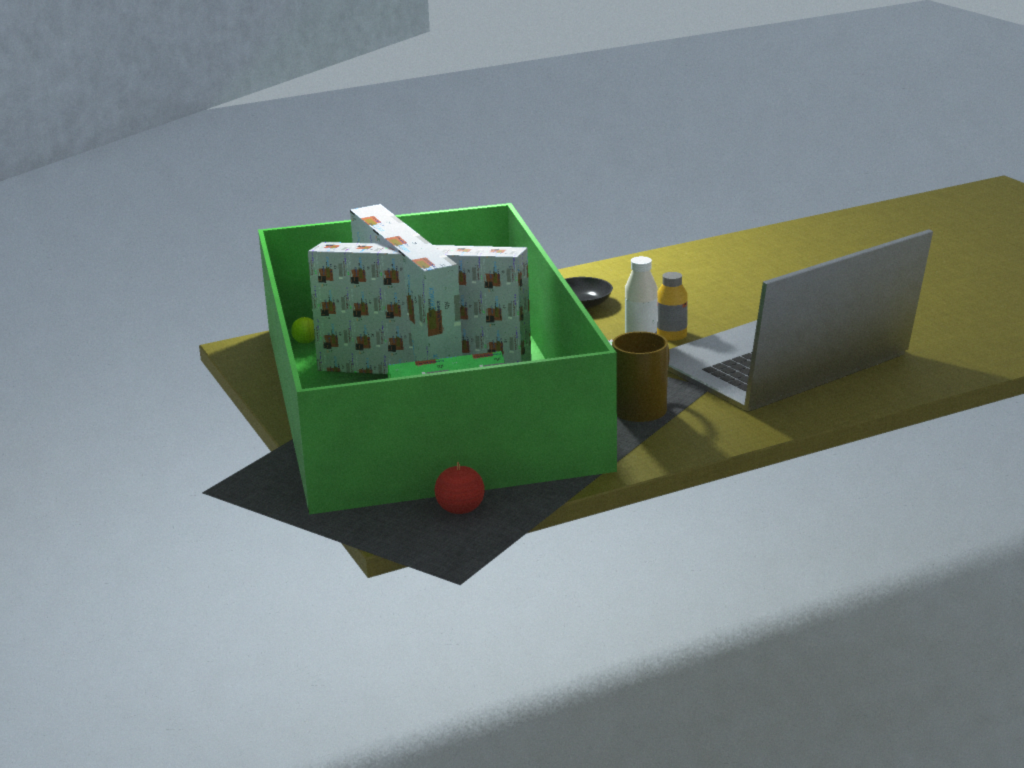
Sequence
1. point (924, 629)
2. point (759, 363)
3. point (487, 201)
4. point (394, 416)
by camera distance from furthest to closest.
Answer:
point (487, 201)
point (924, 629)
point (759, 363)
point (394, 416)

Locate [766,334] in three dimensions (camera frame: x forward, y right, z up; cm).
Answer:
(212.4, 34.4, 6.7)

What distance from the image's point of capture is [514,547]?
3267 millimetres

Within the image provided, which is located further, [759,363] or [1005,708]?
[1005,708]

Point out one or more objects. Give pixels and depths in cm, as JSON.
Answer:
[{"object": "mug", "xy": [641, 375], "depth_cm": 213.6}, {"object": "bottle", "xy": [672, 307], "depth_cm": 238.9}]

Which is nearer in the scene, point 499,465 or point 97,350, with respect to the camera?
point 499,465

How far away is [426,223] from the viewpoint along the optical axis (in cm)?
247.3

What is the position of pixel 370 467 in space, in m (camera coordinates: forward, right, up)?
(1.957, -0.176, -0.104)

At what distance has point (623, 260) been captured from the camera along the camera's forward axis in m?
2.73

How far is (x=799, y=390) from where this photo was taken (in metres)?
2.23

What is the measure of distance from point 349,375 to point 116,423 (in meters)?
1.69

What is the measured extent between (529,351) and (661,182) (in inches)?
127.01

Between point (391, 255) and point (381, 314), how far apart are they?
3.56 inches

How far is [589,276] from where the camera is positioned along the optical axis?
104.91 inches

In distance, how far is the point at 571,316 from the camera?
2154mm

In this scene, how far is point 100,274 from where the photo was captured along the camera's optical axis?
4775 mm

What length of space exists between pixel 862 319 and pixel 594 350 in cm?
43.5

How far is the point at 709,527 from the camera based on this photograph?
331.5 centimetres
